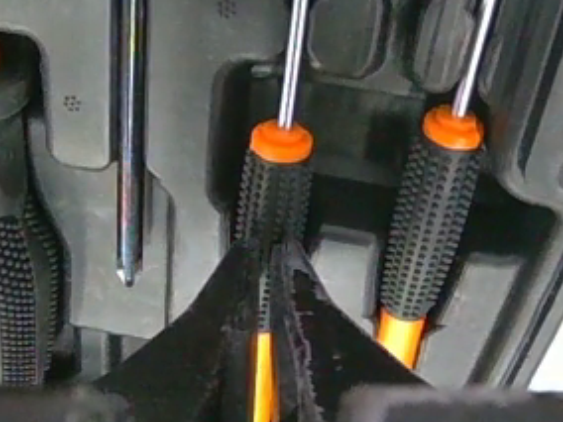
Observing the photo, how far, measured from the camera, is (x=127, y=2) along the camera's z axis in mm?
129

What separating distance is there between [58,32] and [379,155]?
0.212 feet

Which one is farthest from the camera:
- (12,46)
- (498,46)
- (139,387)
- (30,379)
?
(30,379)

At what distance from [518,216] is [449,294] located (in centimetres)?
2.1

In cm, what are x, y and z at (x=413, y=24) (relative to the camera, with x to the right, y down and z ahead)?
(2.2, -3.1, 12.7)

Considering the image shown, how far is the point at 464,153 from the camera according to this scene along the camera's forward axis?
13.5cm

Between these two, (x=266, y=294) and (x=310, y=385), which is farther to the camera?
(x=266, y=294)

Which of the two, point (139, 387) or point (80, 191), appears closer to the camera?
point (139, 387)

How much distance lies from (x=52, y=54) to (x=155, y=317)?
7.0cm

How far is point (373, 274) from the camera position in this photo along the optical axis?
156 millimetres

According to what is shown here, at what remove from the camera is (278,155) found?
0.455 ft

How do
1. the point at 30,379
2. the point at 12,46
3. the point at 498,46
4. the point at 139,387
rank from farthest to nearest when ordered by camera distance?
the point at 30,379
the point at 12,46
the point at 498,46
the point at 139,387

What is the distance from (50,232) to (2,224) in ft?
0.051

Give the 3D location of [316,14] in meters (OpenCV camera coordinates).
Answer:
(0.006, -0.032, 0.126)

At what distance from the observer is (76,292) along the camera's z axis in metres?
0.186

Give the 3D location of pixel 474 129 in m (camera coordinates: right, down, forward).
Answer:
(0.033, -0.014, 0.134)

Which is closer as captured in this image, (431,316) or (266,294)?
(266,294)

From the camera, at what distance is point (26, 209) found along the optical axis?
16.6cm

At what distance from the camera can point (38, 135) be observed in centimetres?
15.9

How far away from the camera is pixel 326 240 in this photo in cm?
15.2

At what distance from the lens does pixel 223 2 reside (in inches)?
4.99

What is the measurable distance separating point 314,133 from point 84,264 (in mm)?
65
